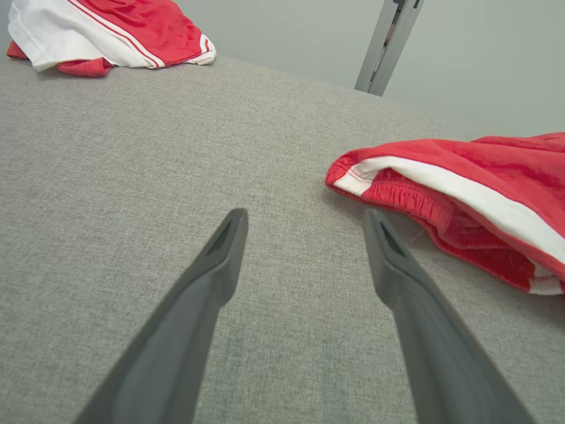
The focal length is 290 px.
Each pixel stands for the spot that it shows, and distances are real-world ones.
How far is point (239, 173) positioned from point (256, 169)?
0.047ft

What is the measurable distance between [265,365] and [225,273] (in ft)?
0.271

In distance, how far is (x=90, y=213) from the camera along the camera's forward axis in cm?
17.6

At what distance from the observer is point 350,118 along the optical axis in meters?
0.318

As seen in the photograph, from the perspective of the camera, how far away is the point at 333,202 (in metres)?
0.215

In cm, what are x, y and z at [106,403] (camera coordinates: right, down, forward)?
(-3.1, 3.4, 5.2)

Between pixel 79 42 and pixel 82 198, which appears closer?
pixel 82 198

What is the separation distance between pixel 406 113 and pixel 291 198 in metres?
0.257

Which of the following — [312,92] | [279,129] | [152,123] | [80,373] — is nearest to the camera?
[80,373]

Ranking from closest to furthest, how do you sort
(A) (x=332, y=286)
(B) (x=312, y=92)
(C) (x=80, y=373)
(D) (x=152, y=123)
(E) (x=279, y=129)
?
1. (C) (x=80, y=373)
2. (A) (x=332, y=286)
3. (D) (x=152, y=123)
4. (E) (x=279, y=129)
5. (B) (x=312, y=92)

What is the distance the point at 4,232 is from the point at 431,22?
2.523 ft

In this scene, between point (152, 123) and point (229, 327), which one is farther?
point (152, 123)

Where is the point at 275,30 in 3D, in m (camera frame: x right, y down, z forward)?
(-0.016, -0.404, 0.624)

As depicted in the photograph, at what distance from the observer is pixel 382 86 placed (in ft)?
2.271

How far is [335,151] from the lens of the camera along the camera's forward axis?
262 millimetres

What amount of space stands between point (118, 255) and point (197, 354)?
11.8 centimetres

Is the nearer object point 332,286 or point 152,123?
point 332,286

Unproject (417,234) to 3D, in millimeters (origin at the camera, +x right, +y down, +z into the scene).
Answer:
(101, 16, 208)

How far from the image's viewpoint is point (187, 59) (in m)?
0.348

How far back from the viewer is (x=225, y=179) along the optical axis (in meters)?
0.211

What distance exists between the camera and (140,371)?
0.058 metres

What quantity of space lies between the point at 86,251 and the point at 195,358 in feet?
0.421

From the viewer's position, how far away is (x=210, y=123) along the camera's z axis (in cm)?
25.7
